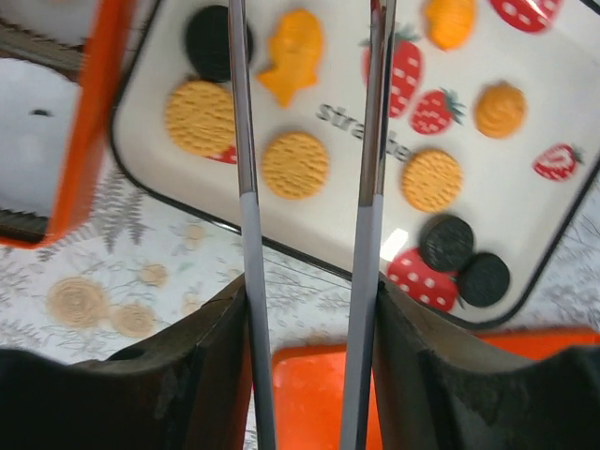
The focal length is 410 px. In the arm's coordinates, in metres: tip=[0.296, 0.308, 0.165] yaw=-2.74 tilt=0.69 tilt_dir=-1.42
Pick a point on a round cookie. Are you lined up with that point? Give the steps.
Round cookie: at (295, 161)
Spot straight below the gripper: (273, 209)
Error right in the picture: about 0.015 m
Error up in the picture: about 0.036 m
Picture right, in the arm's axes = (cos(yaw), sin(yaw)) = (cos(-2.74), sin(-2.74)) = (-0.920, -0.391)
Picture up, in the arm's axes = (-sin(yaw), cos(yaw)) = (0.391, -0.920)
Move = error right * picture right + error up * picture up = 0.015 * (-0.920, -0.391) + 0.036 * (0.391, -0.920) = (0.000, -0.039) m
Target = tip + move = (0.296, 0.308) + (0.000, -0.039) = (0.296, 0.269) m
Length of the move = sqrt(0.000^2 + (-0.039)^2) = 0.039 m
Lined up (within 0.02 m)? 0.039 >= 0.02, so no
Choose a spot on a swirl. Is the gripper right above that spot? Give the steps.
Swirl: at (500, 112)
Spot straight below the gripper: (273, 209)
Error right in the picture: about 0.173 m
Error up in the picture: about 0.071 m
Picture right, in the arm's axes = (cos(yaw), sin(yaw)) = (cos(-2.74), sin(-2.74)) = (-0.920, -0.391)
Picture up, in the arm's axes = (-sin(yaw), cos(yaw)) = (0.391, -0.920)
Move = error right * picture right + error up * picture up = 0.173 * (-0.920, -0.391) + 0.071 * (0.391, -0.920) = (-0.131, -0.133) m
Target = tip + move = (0.296, 0.308) + (-0.131, -0.133) = (0.165, 0.175) m
Length of the move = sqrt((-0.131)^2 + (-0.133)^2) = 0.187 m
Lined up (within 0.02 m)? 0.187 >= 0.02, so no
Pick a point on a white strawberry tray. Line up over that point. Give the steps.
White strawberry tray: at (572, 63)
Spot straight below the gripper: (273, 209)
Error right in the picture: about 0.241 m
Error up in the picture: about 0.110 m
Picture right, in the arm's axes = (cos(yaw), sin(yaw)) = (cos(-2.74), sin(-2.74)) = (-0.920, -0.391)
Picture up, in the arm's axes = (-sin(yaw), cos(yaw)) = (0.391, -0.920)
Move = error right * picture right + error up * picture up = 0.241 * (-0.920, -0.391) + 0.110 * (0.391, -0.920) = (-0.179, -0.195) m
Target = tip + move = (0.296, 0.308) + (-0.179, -0.195) = (0.117, 0.113) m
Length of the move = sqrt((-0.179)^2 + (-0.195)^2) = 0.265 m
Lined up before the move (within 0.02 m)? 0.265 >= 0.02, so no
